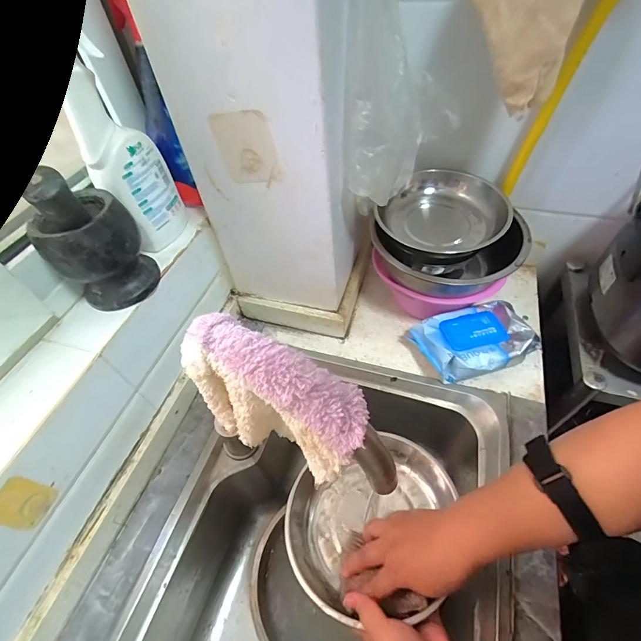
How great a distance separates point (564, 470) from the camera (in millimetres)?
305

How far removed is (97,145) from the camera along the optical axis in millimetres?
405

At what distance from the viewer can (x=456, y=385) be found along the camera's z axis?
56.9cm

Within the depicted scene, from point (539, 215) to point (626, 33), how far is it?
273mm

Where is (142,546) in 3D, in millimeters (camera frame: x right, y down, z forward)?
(-232, 295, 463)

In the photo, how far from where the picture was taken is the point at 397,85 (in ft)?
1.43

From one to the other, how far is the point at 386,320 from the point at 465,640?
1.490 feet

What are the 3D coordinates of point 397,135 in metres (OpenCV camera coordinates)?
(0.104, -0.250, 0.481)

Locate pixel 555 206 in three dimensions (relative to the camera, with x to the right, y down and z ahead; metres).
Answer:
(0.448, -0.216, 0.676)

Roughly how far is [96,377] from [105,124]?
0.29 meters

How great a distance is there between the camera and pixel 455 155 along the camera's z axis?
0.63 metres

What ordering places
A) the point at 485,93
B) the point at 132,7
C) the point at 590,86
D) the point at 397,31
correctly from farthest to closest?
1. the point at 590,86
2. the point at 485,93
3. the point at 397,31
4. the point at 132,7

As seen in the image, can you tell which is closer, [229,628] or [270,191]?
[270,191]

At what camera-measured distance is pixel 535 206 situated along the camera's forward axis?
26.47 inches

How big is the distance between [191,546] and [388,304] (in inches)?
20.16

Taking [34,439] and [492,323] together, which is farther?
[492,323]

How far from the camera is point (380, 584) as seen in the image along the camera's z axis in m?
0.37

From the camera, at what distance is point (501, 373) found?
22.94 inches

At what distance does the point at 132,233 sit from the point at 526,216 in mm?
677

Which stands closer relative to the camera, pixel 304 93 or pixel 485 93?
pixel 304 93

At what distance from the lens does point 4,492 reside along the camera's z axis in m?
0.34

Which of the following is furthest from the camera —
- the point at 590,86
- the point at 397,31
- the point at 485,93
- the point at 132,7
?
the point at 590,86

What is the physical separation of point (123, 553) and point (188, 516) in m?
0.08
